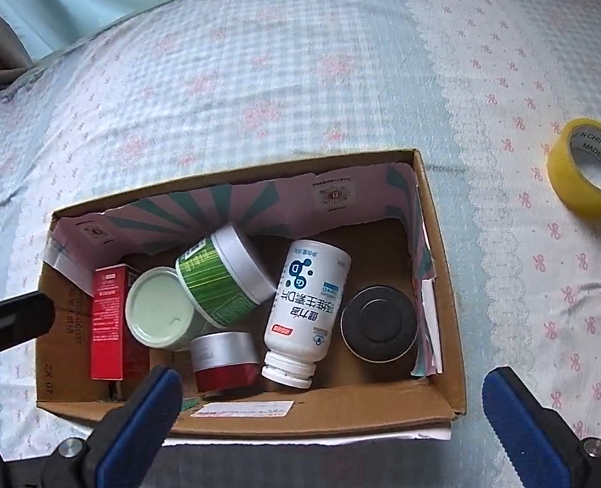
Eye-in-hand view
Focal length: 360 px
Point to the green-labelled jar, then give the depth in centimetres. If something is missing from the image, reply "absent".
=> [224, 279], 25.1 centimeters
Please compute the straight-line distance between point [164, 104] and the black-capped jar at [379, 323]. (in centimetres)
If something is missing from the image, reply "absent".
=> 38.2 centimeters
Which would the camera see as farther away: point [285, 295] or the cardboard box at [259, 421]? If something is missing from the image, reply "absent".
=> Point [285, 295]
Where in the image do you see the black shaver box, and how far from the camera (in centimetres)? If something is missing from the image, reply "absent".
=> absent
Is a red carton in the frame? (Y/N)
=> Y
